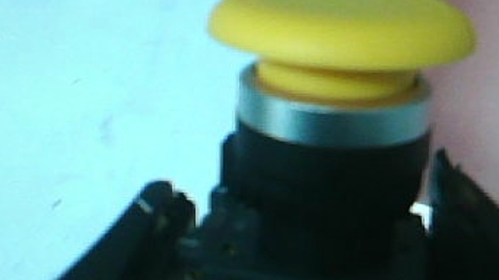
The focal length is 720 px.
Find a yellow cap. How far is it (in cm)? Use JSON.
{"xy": [333, 44], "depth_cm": 8.7}
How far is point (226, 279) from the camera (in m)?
0.092
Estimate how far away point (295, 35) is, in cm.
8.8
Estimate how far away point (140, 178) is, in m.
0.375
